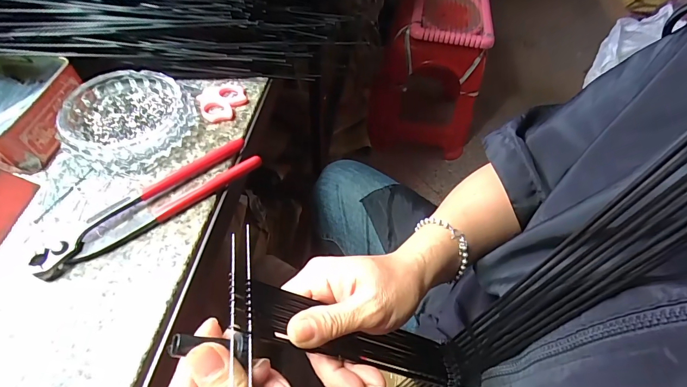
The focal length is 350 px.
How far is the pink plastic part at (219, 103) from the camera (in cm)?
40.0
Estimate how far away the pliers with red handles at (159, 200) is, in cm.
32.2
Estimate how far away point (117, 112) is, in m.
0.344
